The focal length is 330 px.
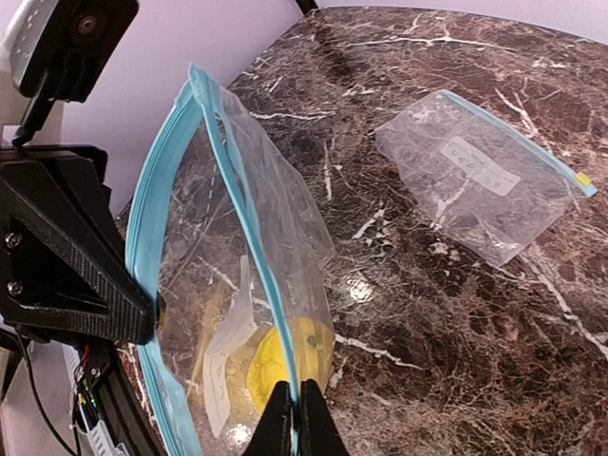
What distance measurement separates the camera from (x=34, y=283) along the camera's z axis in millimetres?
100

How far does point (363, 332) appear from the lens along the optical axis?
24.9cm

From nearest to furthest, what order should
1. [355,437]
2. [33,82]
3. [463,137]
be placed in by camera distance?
[33,82]
[355,437]
[463,137]

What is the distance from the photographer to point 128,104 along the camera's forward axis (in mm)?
510

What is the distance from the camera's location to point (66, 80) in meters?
0.090

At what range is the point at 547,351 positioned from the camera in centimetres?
17.2

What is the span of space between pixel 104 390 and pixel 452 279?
43.8 centimetres

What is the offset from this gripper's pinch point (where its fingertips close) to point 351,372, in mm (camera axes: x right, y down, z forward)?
(44, 62, 144)

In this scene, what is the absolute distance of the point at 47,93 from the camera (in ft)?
0.284

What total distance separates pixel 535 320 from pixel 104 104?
657mm

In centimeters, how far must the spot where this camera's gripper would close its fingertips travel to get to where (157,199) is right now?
7.6

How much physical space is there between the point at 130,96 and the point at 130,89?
1.2cm

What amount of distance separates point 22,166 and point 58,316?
0.185ft

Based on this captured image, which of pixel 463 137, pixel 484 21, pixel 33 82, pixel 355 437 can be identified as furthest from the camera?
pixel 484 21

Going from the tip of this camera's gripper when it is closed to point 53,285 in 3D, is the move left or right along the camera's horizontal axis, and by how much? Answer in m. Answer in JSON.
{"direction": "left", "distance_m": 0.099}

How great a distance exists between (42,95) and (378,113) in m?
0.340

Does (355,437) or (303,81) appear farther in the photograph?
(303,81)

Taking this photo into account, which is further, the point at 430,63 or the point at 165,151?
the point at 430,63

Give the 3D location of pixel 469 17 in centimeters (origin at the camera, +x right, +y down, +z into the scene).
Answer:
(26.1, -31.6, 36.8)

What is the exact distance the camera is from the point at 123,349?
1.215 feet

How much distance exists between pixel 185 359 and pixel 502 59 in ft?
1.662

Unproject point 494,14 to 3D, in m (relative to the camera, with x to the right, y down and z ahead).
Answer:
(0.305, -0.328, 0.359)

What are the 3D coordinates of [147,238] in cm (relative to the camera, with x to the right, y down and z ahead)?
(-4.7, 0.3, 9.7)

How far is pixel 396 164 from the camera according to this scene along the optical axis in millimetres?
311

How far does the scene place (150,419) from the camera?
29.9cm

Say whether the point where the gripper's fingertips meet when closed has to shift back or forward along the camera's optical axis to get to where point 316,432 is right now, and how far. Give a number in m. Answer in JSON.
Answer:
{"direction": "back", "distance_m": 0.030}

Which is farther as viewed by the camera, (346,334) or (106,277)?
(346,334)
